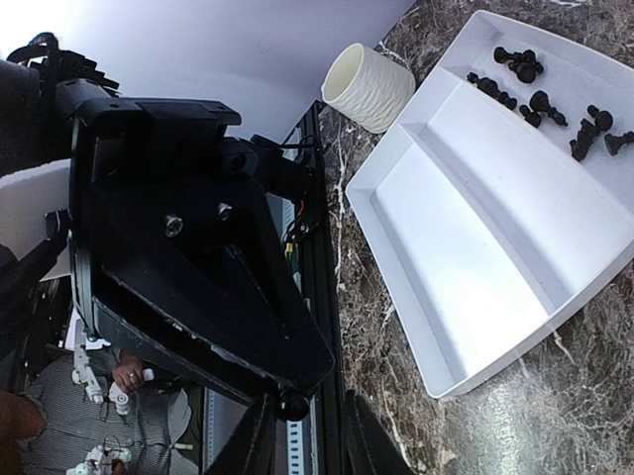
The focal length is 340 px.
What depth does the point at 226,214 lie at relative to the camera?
11.2cm

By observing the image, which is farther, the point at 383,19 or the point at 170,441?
the point at 170,441

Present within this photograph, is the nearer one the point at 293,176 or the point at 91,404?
the point at 293,176

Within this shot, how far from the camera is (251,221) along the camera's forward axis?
11.8cm

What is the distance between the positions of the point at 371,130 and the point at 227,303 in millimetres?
388

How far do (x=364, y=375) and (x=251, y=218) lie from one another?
0.901 ft

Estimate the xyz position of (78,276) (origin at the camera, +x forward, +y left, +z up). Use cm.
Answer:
(10.7, 8.5, -1.4)

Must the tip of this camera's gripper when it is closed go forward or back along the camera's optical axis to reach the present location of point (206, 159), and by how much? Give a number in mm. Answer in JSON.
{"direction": "forward", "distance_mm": 21}

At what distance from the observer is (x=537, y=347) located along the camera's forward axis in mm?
191

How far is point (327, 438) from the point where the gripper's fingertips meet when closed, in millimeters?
307

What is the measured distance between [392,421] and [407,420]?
0.060ft

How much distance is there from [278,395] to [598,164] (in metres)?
0.25

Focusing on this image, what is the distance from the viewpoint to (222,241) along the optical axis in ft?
0.39

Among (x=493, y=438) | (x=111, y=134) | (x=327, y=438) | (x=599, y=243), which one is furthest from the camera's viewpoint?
(x=327, y=438)

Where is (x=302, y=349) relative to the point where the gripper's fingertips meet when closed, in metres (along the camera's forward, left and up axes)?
(0.001, 0.002, 0.020)

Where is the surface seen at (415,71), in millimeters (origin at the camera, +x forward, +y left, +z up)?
(399, -143, 221)

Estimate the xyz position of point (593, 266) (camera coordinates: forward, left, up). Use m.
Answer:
(0.169, -0.189, -0.019)

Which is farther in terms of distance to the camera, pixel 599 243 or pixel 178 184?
pixel 599 243

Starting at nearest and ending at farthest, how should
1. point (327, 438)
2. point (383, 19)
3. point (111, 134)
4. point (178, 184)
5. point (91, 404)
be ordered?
point (111, 134), point (178, 184), point (327, 438), point (383, 19), point (91, 404)

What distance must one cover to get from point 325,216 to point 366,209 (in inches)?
4.18

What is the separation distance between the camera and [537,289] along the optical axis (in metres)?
0.20

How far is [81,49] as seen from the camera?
19.54 inches

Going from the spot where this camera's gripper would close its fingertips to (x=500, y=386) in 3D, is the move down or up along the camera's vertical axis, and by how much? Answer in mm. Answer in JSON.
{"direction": "down", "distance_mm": 57}

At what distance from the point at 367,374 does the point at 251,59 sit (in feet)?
1.85

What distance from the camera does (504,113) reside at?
9.94 inches

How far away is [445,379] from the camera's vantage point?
23.9 cm

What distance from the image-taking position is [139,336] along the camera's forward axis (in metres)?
0.10
